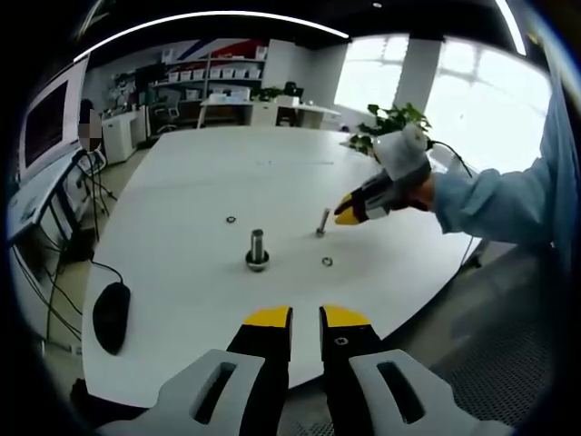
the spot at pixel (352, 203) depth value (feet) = 1.1
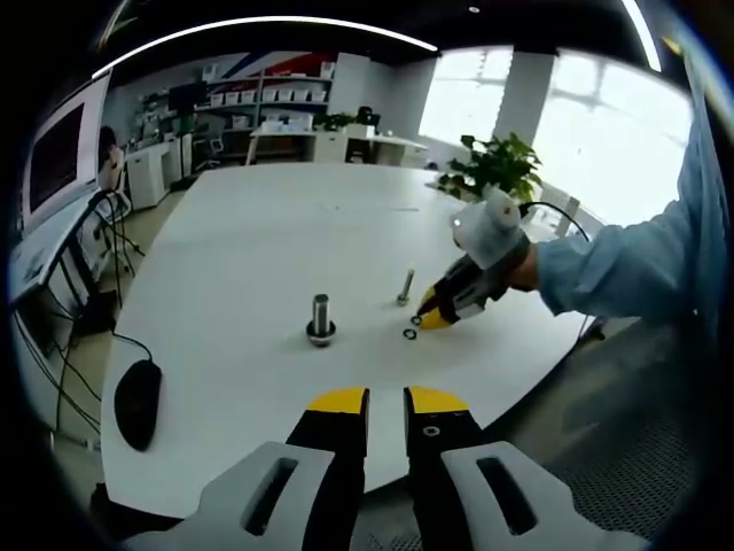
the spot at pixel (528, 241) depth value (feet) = 0.8
